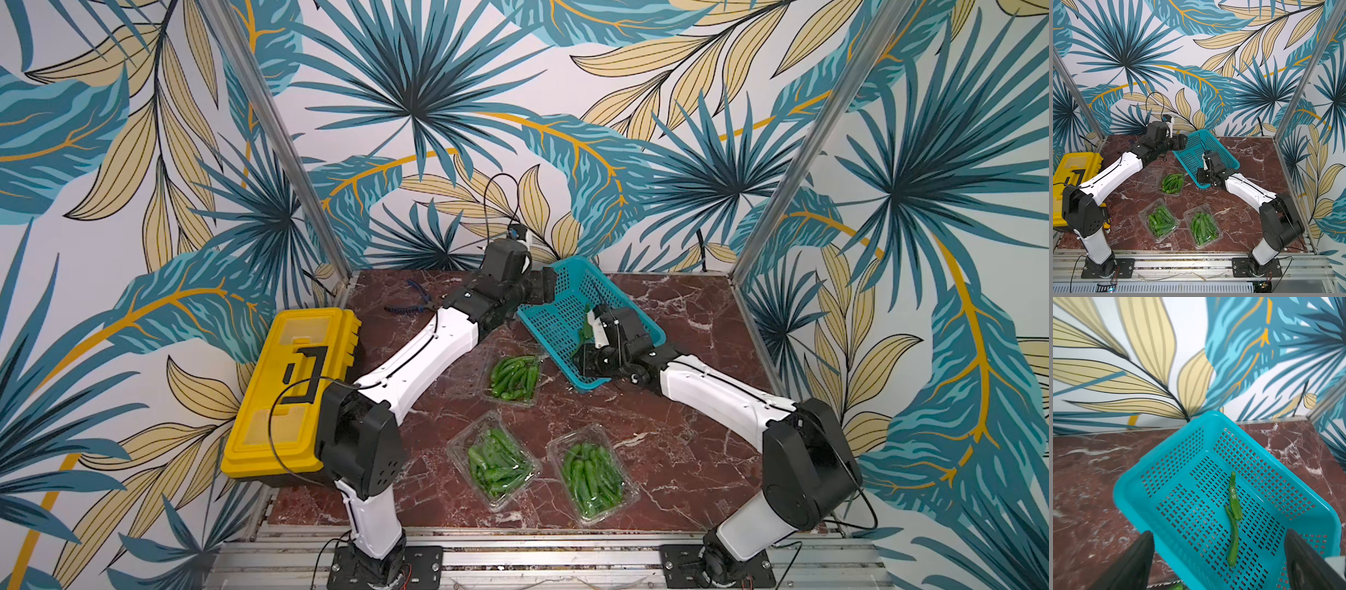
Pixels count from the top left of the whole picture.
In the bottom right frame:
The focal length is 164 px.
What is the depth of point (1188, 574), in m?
0.21
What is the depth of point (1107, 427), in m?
0.40
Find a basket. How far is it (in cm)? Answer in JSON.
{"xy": [1171, 459], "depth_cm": 33.0}
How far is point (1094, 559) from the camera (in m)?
0.27
